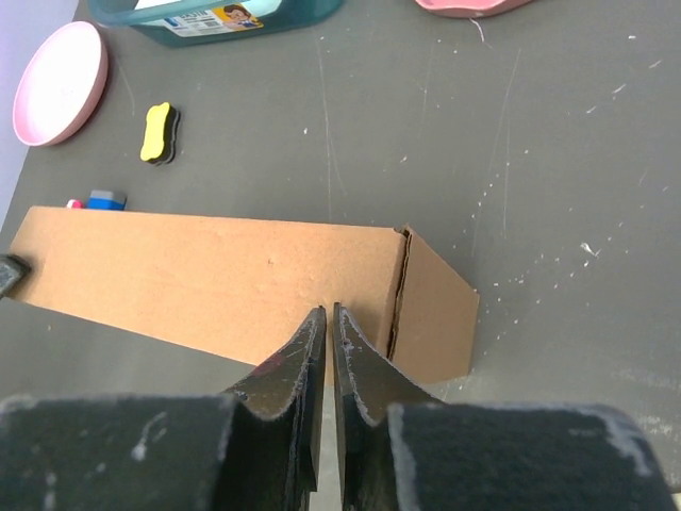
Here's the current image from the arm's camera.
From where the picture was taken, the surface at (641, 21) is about 30 cm away.
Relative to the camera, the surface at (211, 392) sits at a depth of 40 cm.
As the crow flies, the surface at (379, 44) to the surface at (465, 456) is 43 cm.
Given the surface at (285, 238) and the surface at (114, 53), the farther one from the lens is the surface at (114, 53).
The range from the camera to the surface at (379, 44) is 40 cm.
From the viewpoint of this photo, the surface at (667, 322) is 26 cm away.
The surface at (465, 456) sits 3 cm from the camera.
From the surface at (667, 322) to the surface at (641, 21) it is 22 cm.
